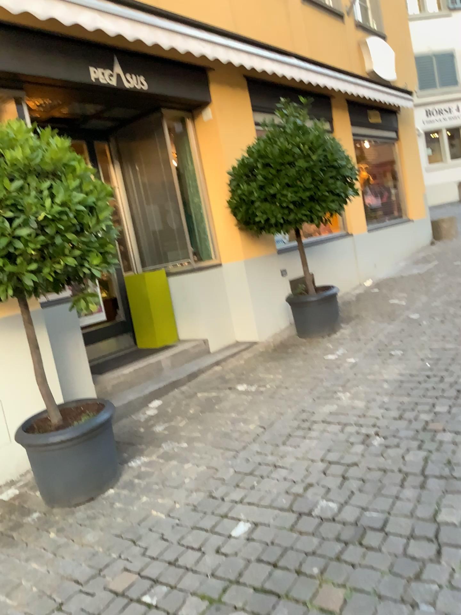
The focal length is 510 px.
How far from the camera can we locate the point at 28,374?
11.3ft

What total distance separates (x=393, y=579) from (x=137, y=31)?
13.7 ft

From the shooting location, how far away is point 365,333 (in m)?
4.98

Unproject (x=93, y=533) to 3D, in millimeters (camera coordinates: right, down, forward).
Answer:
(-672, 1151, 2541)

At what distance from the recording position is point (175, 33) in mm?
4516

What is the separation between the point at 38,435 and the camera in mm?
2770

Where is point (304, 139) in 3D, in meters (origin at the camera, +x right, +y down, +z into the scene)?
(0.70, -1.49, 4.73)

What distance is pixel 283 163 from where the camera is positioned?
4.82m

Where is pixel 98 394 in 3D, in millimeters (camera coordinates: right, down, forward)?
(-1102, 784, 4320)

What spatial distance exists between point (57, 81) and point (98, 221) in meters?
1.90

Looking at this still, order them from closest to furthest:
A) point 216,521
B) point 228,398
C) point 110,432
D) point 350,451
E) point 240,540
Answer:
point 240,540 → point 216,521 → point 350,451 → point 110,432 → point 228,398

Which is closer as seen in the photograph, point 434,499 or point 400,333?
point 434,499

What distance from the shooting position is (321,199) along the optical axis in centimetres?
474

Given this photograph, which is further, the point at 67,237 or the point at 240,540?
the point at 67,237

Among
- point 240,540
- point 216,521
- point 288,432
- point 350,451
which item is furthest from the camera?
point 288,432

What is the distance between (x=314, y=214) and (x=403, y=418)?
2363mm

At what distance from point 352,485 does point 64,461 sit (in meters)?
1.52

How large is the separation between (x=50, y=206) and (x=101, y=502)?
1.62 meters

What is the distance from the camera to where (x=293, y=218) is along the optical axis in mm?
4848

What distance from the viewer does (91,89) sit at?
13.8 feet

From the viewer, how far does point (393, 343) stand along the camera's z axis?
452 centimetres

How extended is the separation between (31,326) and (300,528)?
6.73 feet

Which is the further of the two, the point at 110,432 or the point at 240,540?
the point at 110,432
